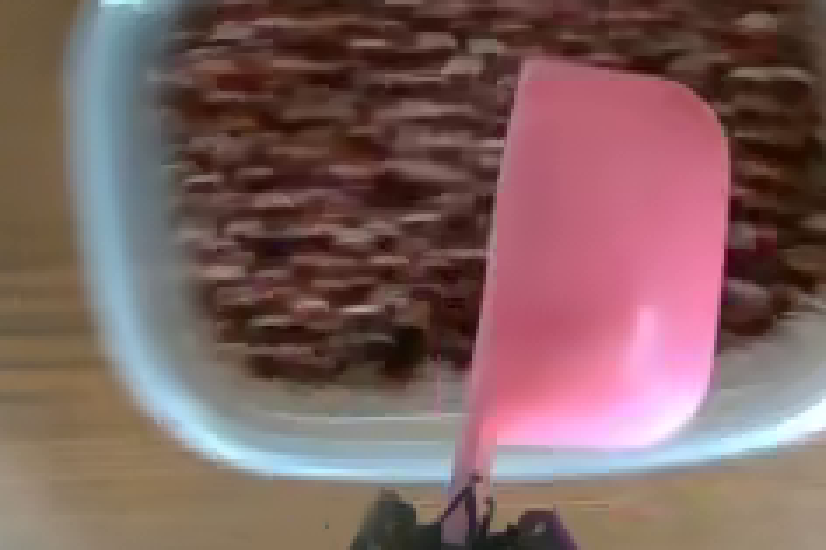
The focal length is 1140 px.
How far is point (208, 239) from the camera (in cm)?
24.0
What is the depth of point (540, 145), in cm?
11.4
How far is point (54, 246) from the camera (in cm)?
31.2
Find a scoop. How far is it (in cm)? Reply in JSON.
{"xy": [603, 289], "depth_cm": 10.9}
